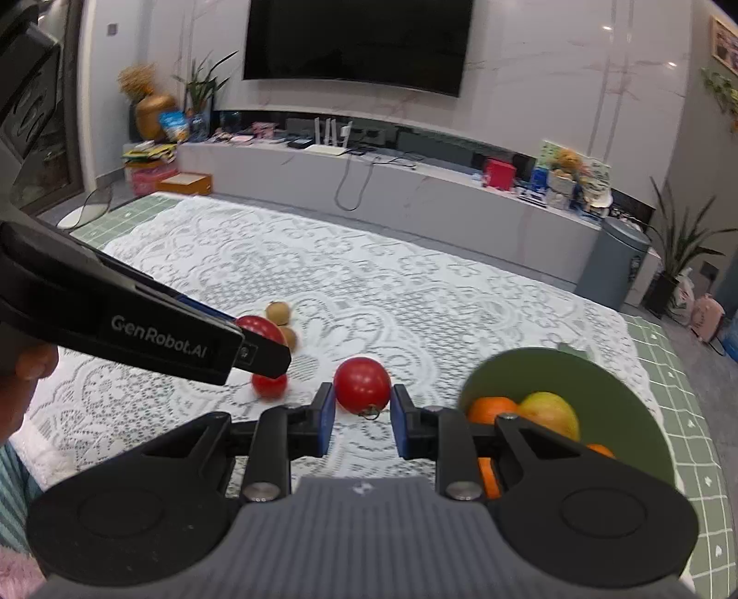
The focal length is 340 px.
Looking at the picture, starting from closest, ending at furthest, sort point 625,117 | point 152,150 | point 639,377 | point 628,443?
point 628,443 → point 639,377 → point 625,117 → point 152,150

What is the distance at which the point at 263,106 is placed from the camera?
1.74m

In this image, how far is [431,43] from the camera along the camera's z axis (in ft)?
3.99

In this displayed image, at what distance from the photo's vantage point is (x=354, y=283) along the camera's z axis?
45.6 centimetres

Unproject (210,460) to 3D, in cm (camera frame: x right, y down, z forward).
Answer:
(-3.5, 3.4, 6.7)

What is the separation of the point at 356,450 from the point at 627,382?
14.40 inches

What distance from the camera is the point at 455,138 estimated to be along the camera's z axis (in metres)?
1.57

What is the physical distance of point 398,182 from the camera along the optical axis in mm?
1509

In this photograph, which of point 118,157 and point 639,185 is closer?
point 639,185

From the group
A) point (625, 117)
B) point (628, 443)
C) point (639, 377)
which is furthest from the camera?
point (625, 117)

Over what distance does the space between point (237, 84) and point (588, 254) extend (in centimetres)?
215.8

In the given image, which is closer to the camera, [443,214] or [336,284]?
[336,284]

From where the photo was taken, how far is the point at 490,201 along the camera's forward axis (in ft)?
4.66

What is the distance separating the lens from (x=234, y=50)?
151.4cm

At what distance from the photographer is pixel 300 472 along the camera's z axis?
0.24 metres

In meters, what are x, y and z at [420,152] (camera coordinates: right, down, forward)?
(0.296, -0.822, 1.649)

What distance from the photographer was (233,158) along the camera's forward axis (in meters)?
1.69

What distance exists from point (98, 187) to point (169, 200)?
2.19 m

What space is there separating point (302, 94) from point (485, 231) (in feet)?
4.04

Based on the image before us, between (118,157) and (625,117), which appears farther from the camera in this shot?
(118,157)

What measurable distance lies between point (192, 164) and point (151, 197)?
1394mm

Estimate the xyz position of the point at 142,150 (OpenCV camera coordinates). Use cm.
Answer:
(-134.9, -97.6, 162.9)
